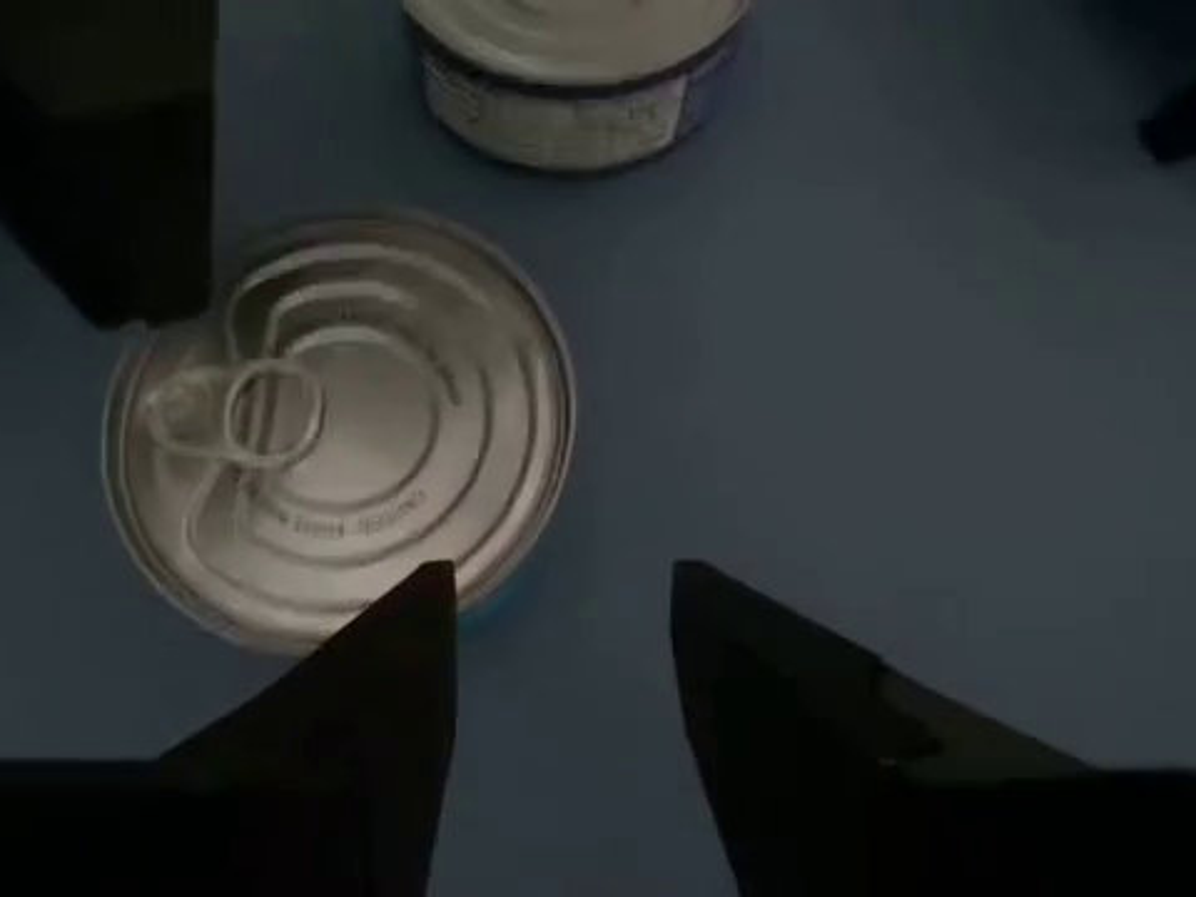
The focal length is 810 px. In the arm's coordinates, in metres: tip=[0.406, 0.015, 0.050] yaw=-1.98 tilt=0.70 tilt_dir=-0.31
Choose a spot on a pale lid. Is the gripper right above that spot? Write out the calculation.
Pale lid: pixel (546, 41)
Where the gripper would land: (560, 639)
Offset right in the picture ≈ 0.002 m
Offset up in the picture ≈ 0.122 m
Picture right, in the arm's axes = (cos(yaw), sin(yaw)) = (cos(-1.98), sin(-1.98)) = (-0.398, -0.917)
Picture up, in the arm's axes = (-sin(yaw), cos(yaw)) = (0.917, -0.398)
Move = offset right × picture right + offset up × picture up = 0.002 × (-0.398, -0.917) + 0.122 × (0.917, -0.398) = (0.111, -0.050) m
Target = tip + move = (0.406, 0.015) + (0.111, -0.050) = (0.517, -0.035) m
Distance to move = √(0.111² + (-0.050)²) = 0.122 m
Lined up (within 0.02 m)? 0.122 ≥ 0.02, so no
